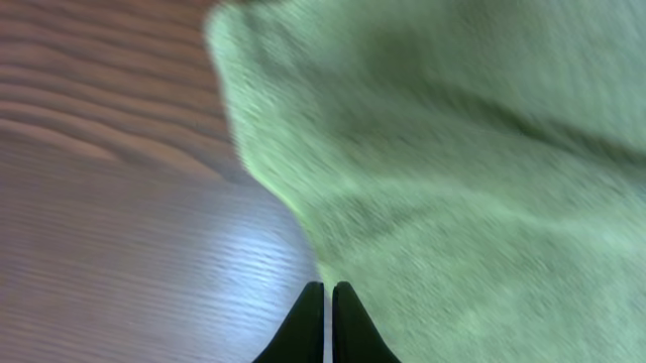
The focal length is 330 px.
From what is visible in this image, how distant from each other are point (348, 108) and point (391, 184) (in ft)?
0.153

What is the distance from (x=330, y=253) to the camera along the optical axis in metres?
0.187

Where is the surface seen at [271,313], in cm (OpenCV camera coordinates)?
(-3.2, 7.8, 19.5)

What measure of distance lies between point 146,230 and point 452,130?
0.590ft

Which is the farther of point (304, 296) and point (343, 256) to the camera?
point (343, 256)

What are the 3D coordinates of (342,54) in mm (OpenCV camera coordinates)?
(10, -65, 167)

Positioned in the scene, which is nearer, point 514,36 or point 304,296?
point 304,296

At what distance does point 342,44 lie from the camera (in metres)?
0.166

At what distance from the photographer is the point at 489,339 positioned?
7.60 inches

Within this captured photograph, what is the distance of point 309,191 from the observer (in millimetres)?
181

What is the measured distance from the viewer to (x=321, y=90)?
17.1 cm

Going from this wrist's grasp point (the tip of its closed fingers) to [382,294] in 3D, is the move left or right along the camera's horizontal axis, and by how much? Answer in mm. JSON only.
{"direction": "right", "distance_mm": 35}

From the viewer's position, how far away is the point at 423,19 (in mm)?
163

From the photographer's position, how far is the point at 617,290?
0.184 metres

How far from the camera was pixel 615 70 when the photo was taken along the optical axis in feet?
0.535

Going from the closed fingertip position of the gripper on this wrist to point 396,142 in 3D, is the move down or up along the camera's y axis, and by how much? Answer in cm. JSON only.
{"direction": "up", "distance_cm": 5.5}

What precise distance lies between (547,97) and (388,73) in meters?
0.083

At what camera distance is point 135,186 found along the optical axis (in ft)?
0.605

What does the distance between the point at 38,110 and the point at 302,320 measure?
0.658ft

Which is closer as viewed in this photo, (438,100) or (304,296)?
(304,296)

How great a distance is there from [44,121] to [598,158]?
30.1 cm

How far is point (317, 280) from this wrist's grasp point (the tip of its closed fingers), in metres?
0.098

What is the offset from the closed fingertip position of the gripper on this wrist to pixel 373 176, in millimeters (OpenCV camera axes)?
(28, -37, 83)

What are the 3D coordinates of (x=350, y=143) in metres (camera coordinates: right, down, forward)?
(0.014, -0.021, 0.175)

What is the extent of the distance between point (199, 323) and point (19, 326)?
0.115 m
